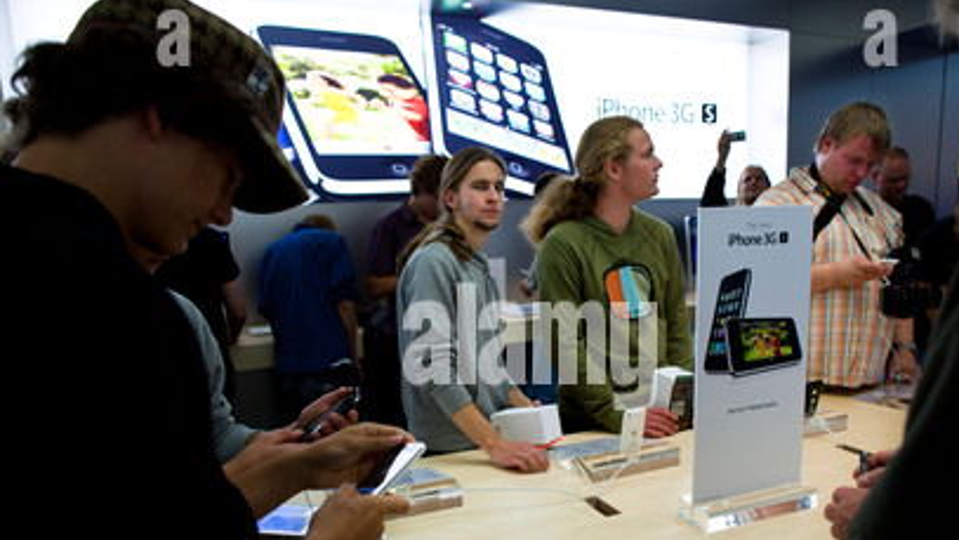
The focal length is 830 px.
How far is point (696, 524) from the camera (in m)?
1.425
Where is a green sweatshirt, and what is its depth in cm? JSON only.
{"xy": [611, 314], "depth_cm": 199.8}
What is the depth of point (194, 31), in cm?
94.1
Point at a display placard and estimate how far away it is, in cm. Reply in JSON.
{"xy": [750, 350], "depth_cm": 142.1}
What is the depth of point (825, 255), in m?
2.102
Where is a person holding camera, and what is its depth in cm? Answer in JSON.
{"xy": [851, 255], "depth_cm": 209.4}
